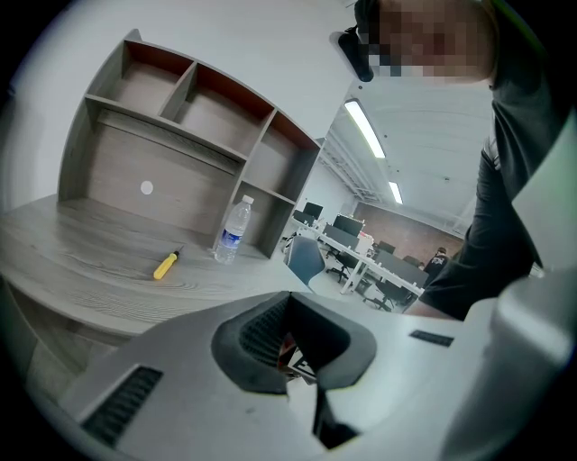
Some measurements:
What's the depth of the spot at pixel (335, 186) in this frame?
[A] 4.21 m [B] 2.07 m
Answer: A
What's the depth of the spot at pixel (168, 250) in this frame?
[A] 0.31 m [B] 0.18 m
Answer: A
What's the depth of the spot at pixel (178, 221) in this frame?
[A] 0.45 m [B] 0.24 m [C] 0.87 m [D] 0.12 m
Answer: A
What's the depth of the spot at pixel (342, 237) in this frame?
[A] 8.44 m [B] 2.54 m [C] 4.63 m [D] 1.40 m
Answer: B
